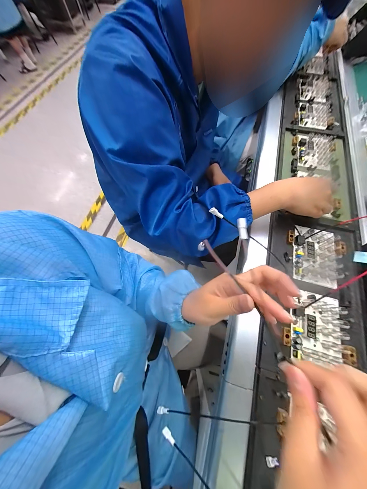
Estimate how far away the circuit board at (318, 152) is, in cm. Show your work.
Endpoints: (296, 149), (335, 149)
Physical size: about 11.7 cm
Size in the image = 335 - 296 = 39 px
Focal length: about 170 px
Distance from the camera = focal length * physical size / size in the image = 170 * 11.7 / 39 = 51.0 cm
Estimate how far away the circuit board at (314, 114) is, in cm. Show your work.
Endpoints: (298, 116), (331, 116)
Physical size: about 11.3 cm
Size in the image = 331 - 298 = 33 px
Distance from the camera = focal length * physical size / size in the image = 170 * 11.3 / 33 = 58.2 cm
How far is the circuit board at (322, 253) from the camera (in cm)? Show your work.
Endpoints: (325, 231), (325, 287)
Physical size: about 12.8 cm
Size in the image = 287 - 231 = 56 px
Distance from the camera = focal length * physical size / size in the image = 170 * 12.8 / 56 = 38.9 cm
